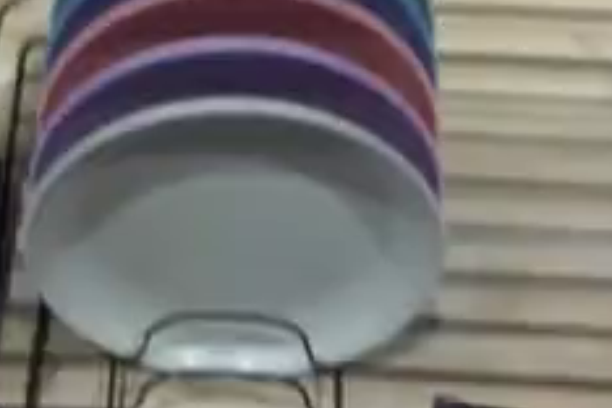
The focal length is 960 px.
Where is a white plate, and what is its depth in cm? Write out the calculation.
Pixel: (231, 215)
Edges: (22, 235), (440, 235)
Apparent size = 440 − 22 = 418 px
True size ≈ 17.1 cm
Distance from the camera = focal length × true size ÷ apparent size = 960 × 17.1 ÷ 418 = 39.3 cm
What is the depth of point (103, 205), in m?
0.40
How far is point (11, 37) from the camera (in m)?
0.54
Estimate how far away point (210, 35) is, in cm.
34.8
